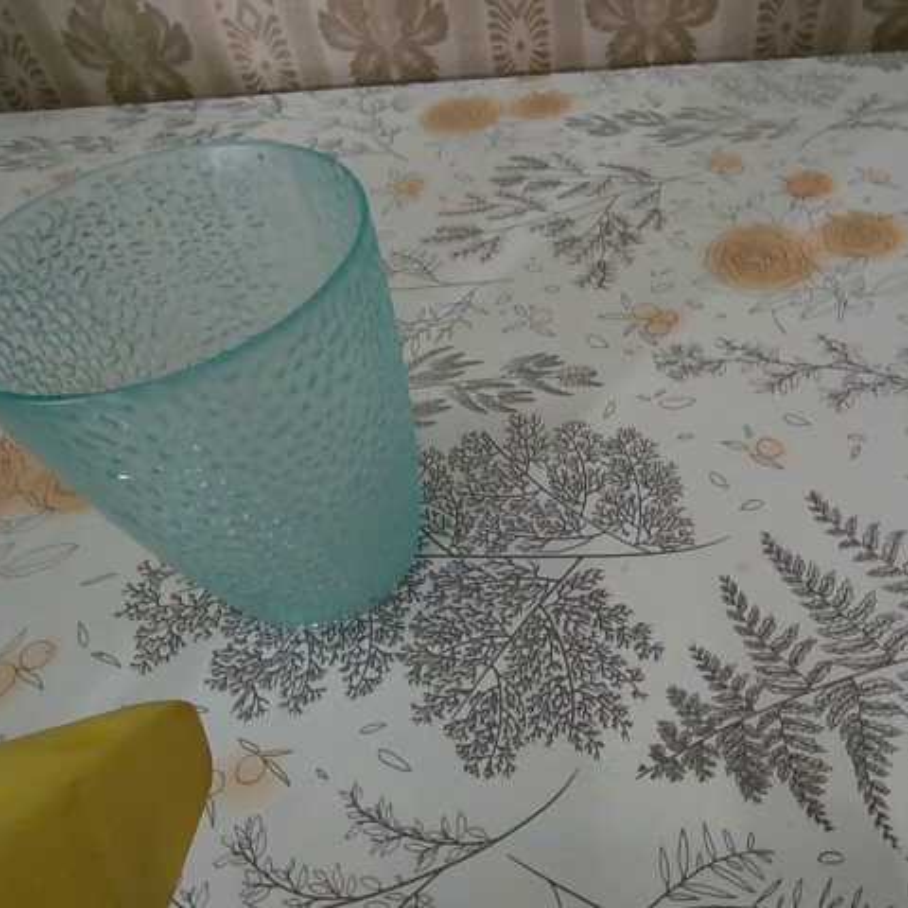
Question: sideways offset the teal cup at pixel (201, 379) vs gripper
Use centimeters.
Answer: I'd say 5.6 centimeters left.

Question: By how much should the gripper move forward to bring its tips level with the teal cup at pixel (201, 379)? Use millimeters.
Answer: 36 millimeters more.

